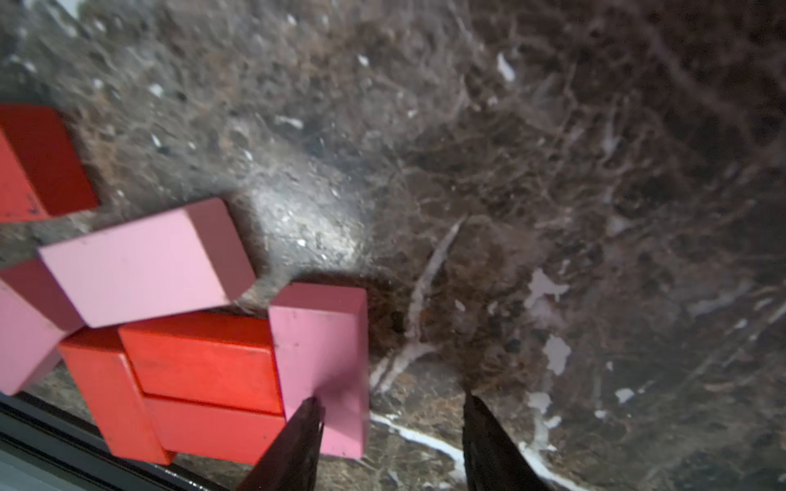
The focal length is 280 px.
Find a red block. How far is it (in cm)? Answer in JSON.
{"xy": [91, 350], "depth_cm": 10.4}
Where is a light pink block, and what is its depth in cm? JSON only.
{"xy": [162, 264], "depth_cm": 8.5}
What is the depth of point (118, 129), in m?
0.086
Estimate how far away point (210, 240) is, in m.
0.083
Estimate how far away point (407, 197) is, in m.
0.082
